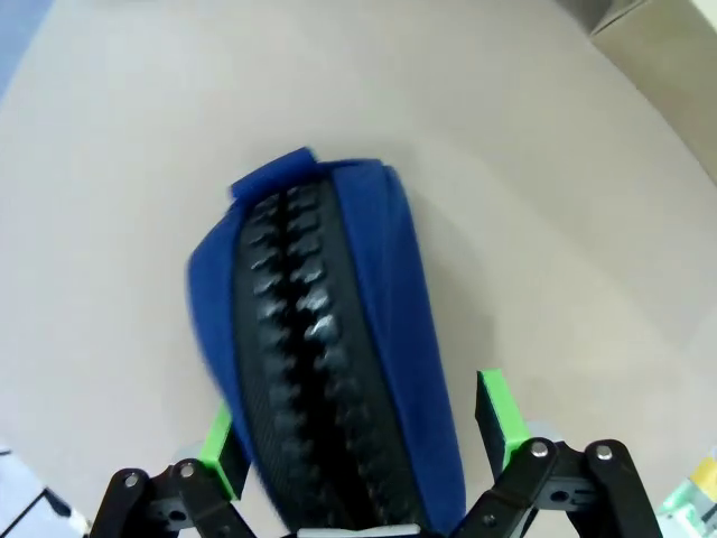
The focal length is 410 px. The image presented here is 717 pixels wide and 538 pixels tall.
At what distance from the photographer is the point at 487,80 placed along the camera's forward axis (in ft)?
0.598

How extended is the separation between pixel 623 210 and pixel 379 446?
18.8 cm

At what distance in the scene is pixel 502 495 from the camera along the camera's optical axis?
0.079 metres

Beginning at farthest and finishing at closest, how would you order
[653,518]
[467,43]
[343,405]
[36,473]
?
[36,473] > [467,43] > [343,405] > [653,518]

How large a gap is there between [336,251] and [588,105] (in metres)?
0.172

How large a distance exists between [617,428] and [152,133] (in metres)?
0.335

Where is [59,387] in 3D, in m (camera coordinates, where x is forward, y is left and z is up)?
(0.218, 0.206, -0.077)

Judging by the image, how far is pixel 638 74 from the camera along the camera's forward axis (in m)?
0.168

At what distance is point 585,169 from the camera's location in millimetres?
190

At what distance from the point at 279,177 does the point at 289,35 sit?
0.107m

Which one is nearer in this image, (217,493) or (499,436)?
(217,493)

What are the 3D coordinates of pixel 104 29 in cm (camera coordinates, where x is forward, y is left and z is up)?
(17.6, 15.3, 14.7)

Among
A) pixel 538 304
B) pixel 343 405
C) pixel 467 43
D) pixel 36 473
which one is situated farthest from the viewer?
pixel 36 473

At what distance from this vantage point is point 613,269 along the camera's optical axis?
200mm

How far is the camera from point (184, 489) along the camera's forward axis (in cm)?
8.5

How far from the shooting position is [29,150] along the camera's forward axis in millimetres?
190

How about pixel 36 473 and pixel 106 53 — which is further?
pixel 36 473

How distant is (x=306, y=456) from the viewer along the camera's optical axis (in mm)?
102

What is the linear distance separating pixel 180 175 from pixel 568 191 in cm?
20.3

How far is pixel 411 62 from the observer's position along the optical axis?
18.1 cm

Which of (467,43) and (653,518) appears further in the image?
(467,43)

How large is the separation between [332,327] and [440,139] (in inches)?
4.94

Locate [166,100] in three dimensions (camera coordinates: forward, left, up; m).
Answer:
(0.186, 0.103, 0.093)
